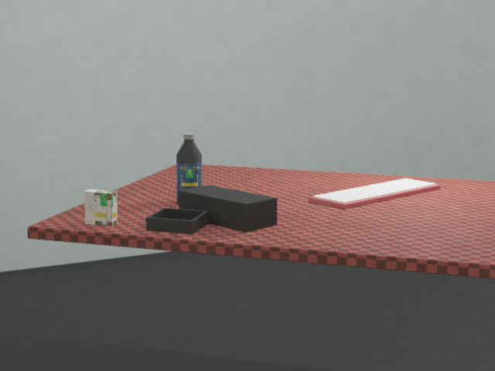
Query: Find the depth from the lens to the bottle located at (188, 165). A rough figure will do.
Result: 234 cm
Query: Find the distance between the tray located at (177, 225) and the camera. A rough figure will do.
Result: 205 cm
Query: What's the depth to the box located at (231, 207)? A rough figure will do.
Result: 209 cm
